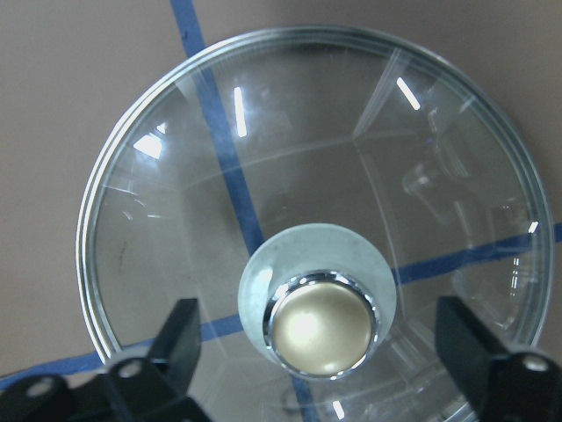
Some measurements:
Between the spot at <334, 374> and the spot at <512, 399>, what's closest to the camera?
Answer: The spot at <512, 399>
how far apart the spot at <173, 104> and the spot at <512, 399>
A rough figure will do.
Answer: Roughly 18 centimeters
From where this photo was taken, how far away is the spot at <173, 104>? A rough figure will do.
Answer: Roughly 20 centimeters
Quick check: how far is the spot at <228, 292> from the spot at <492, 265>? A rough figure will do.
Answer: Roughly 14 centimeters
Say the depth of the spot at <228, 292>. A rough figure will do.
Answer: Roughly 21 centimeters
